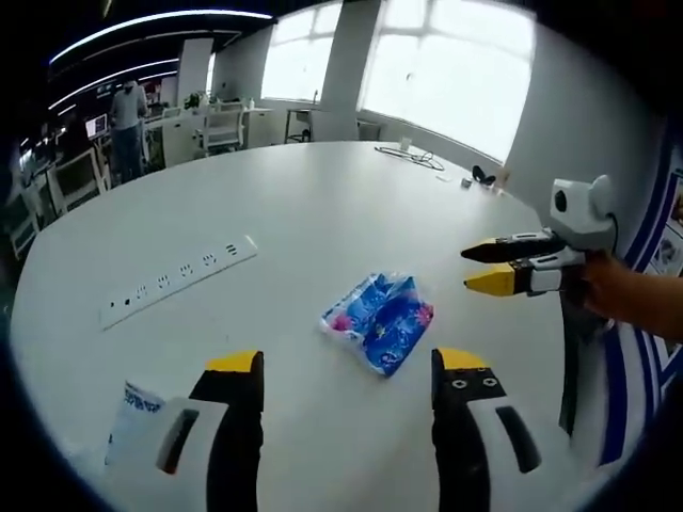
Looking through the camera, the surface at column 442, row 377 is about 8.1 cm away.
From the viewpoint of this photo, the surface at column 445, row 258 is 42.5 cm away.
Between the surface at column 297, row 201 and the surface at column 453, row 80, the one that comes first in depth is the surface at column 297, row 201.
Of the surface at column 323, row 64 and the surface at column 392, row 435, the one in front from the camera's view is the surface at column 392, row 435.
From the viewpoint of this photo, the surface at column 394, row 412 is 18.8 cm away.
